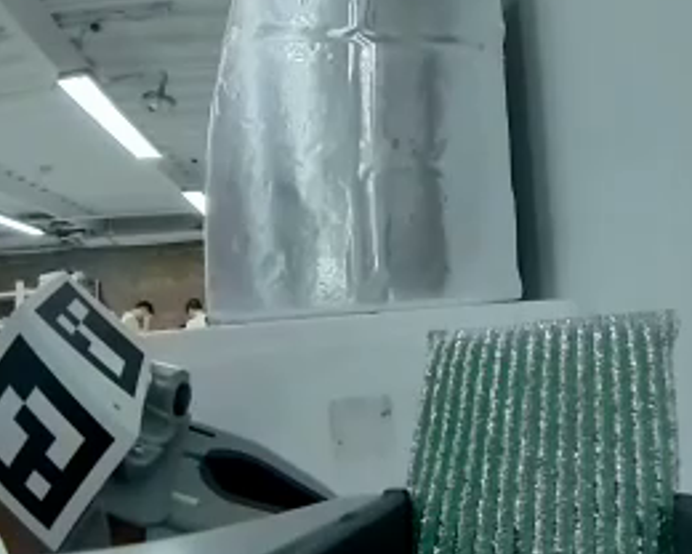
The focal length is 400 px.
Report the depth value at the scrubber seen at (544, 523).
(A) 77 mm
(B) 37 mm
A

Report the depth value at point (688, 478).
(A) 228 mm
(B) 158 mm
A

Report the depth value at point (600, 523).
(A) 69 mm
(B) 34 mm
A

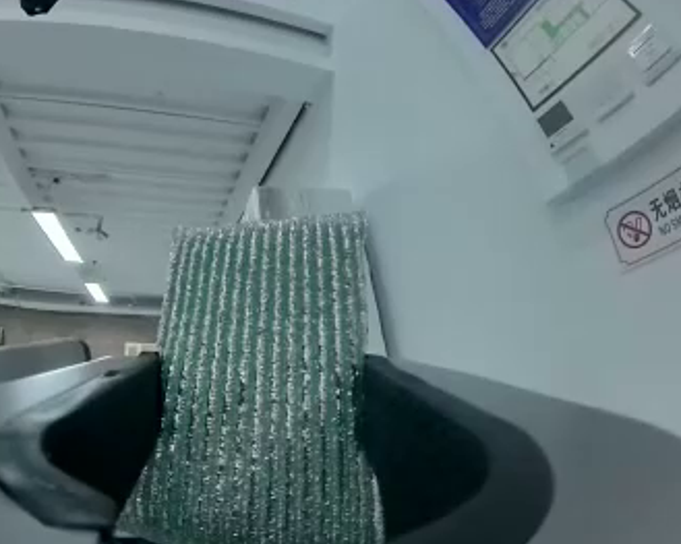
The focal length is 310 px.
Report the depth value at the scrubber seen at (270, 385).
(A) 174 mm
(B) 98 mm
B

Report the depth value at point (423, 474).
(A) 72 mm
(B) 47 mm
A

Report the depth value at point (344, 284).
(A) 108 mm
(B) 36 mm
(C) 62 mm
A

